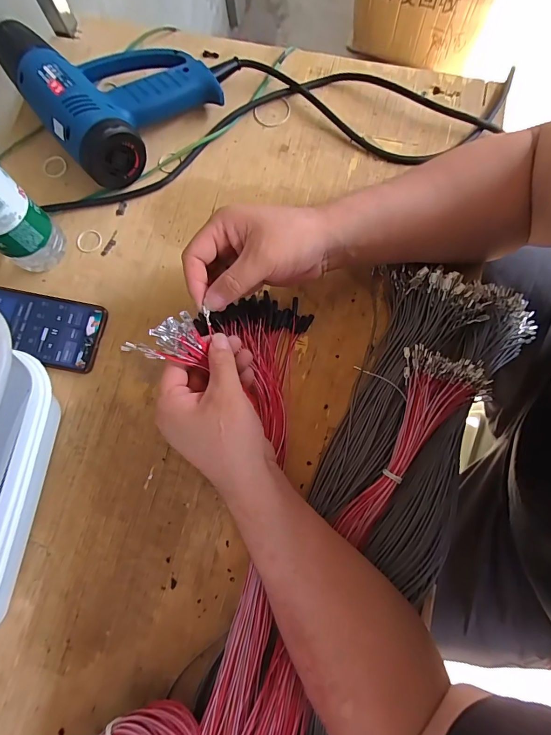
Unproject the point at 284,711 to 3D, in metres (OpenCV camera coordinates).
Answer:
(0.007, 0.270, 0.280)

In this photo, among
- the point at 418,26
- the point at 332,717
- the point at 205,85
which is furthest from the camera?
the point at 418,26

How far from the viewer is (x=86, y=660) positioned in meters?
0.339

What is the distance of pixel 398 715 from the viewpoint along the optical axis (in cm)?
24.1

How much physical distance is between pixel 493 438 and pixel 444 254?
13.53 inches

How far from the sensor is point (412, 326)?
1.265 ft

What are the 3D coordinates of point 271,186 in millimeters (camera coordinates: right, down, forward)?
(-4, -216, 447)

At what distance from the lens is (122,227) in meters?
0.441

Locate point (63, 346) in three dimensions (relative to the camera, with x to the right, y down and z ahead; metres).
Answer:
(-0.230, -0.022, 0.402)

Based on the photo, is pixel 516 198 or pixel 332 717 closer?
pixel 332 717

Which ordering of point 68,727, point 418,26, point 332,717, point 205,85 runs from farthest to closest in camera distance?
point 418,26 > point 205,85 > point 68,727 > point 332,717

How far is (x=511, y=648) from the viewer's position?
1.273 feet

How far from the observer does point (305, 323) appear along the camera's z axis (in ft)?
1.333

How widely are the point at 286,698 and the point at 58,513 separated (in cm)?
27.0

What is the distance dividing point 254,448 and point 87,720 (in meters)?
0.307

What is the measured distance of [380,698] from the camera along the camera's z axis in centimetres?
24.1

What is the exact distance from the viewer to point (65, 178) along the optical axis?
0.459 meters

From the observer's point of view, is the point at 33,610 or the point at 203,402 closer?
the point at 203,402

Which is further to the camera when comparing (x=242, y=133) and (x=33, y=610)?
(x=242, y=133)

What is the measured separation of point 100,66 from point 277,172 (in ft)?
0.775

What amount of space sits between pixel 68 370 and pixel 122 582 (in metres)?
0.224

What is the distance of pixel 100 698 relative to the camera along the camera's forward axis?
0.332 meters

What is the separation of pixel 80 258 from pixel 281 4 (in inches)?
58.87
